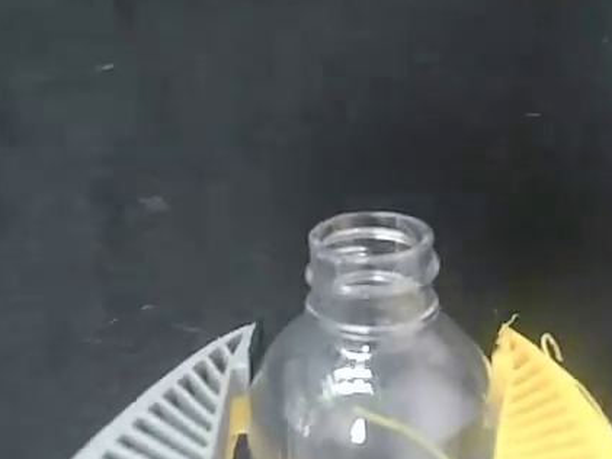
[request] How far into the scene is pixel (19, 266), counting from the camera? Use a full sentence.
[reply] The depth of pixel (19, 266) is 14.9 cm.
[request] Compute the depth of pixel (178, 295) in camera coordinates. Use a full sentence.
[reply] By my estimate, pixel (178, 295) is 14.9 cm from the camera.
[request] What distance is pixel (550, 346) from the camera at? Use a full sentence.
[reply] In this image, the depth of pixel (550, 346) is roughly 14.9 cm.
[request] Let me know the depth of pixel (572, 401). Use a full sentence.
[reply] The range from the camera to pixel (572, 401) is 10.4 cm.
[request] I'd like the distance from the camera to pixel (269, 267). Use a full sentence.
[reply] The distance from the camera to pixel (269, 267) comes out to 14.5 cm.
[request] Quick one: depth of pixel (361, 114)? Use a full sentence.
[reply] In this image, the depth of pixel (361, 114) is roughly 13.0 cm.
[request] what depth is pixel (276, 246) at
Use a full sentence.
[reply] Seen from the camera, pixel (276, 246) lies at a depth of 14.3 cm.
